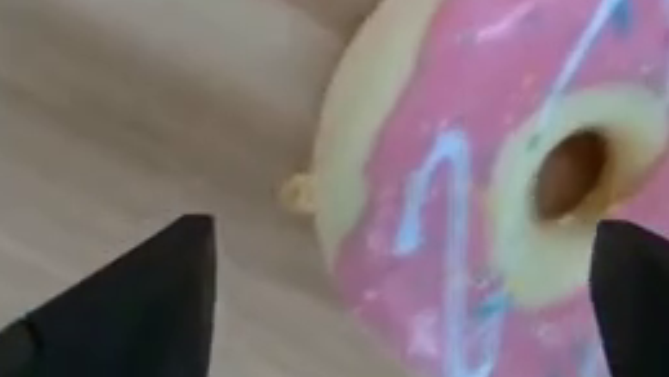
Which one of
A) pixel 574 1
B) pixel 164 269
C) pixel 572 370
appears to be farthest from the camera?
pixel 572 370

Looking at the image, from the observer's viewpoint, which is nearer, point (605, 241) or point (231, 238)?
point (605, 241)

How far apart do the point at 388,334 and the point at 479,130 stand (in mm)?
33

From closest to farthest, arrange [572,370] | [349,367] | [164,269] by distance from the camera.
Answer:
[164,269] → [572,370] → [349,367]

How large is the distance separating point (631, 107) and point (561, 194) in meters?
0.023

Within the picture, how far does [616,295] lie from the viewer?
0.333 feet

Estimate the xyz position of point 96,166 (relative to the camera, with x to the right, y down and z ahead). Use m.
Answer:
(-0.038, -0.004, 0.136)

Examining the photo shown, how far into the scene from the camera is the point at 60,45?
0.418ft

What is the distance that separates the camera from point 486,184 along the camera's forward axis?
0.118 meters

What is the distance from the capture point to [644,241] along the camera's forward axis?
99 millimetres

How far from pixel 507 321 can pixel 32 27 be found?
84mm

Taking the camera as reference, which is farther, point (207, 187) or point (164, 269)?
point (207, 187)

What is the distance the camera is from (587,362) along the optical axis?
0.437ft

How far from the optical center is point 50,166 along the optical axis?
0.441ft

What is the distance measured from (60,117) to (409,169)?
5.6 centimetres

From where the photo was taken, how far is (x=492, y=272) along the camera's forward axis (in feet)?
0.406

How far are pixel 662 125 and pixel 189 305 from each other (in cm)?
7.4

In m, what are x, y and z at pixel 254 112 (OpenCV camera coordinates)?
(-0.013, -0.013, 0.138)

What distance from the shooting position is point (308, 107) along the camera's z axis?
0.456 feet

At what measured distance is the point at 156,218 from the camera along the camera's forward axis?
141mm

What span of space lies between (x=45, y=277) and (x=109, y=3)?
47 millimetres

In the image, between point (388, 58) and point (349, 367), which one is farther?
point (349, 367)

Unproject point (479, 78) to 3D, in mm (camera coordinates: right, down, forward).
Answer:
(19, -15, 113)
